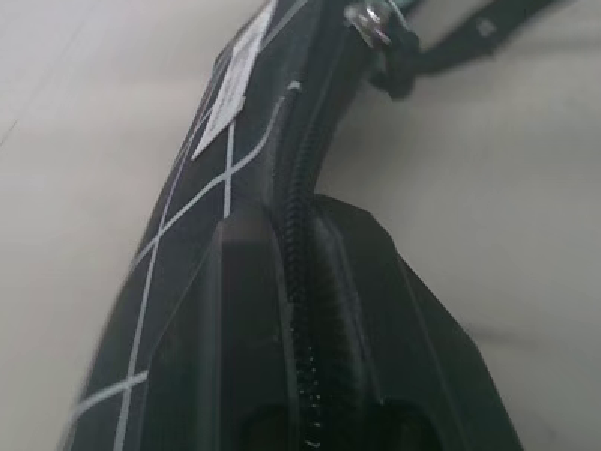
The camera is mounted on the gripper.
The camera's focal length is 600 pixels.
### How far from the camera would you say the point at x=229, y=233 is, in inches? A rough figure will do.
3 in

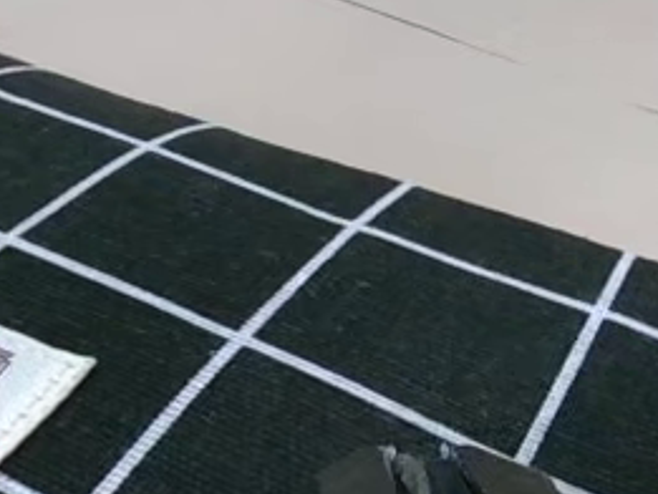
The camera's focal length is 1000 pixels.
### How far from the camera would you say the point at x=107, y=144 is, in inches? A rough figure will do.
7 in

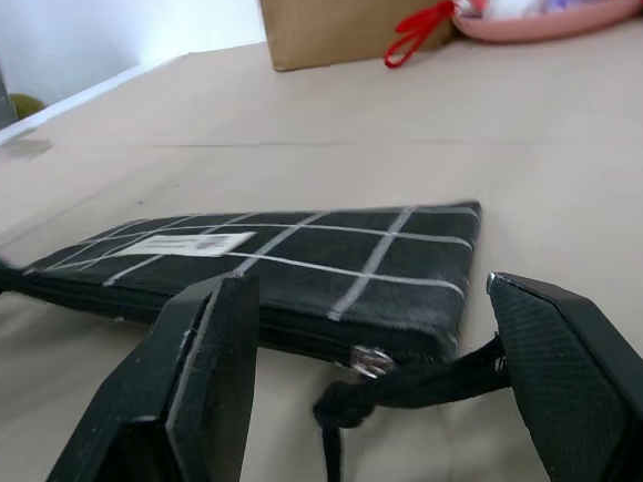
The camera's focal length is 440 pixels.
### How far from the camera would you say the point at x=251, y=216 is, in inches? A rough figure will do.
8 in

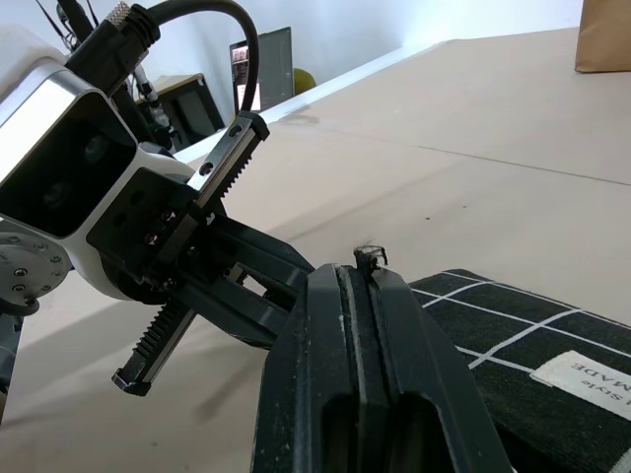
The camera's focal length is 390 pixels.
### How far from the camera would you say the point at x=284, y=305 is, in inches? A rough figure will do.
5 in

